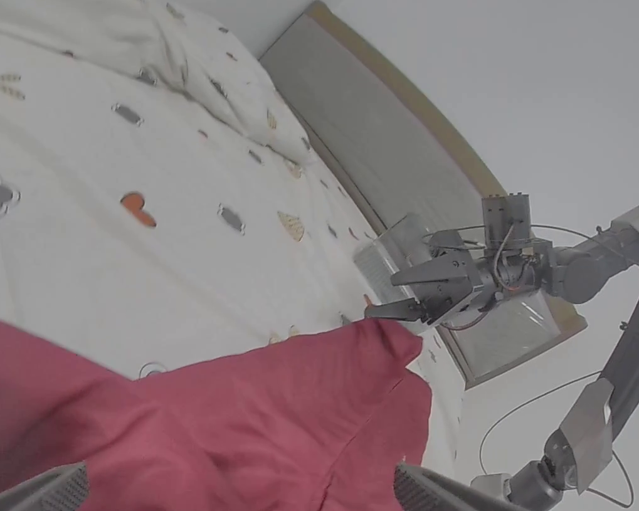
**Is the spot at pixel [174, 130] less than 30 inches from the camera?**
yes

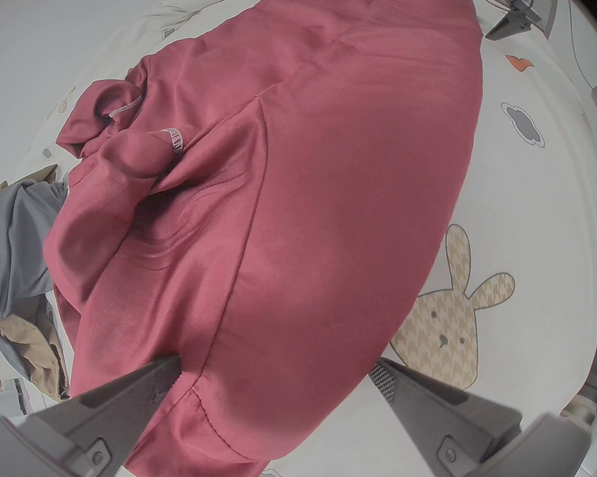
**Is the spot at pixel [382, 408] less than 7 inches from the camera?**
yes

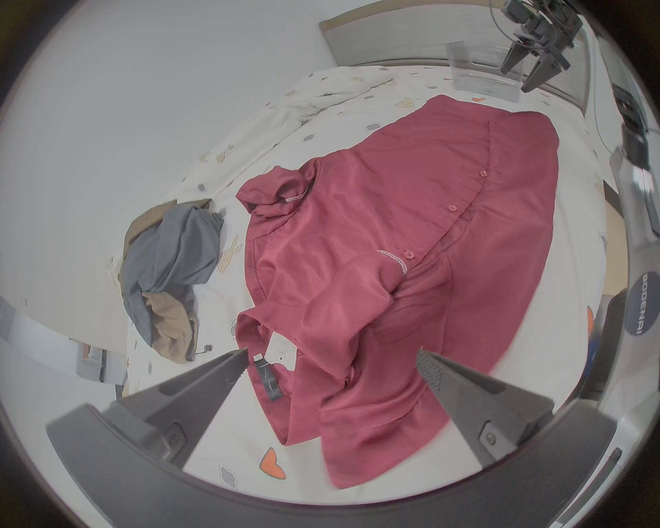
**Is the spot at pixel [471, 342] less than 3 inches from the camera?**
no

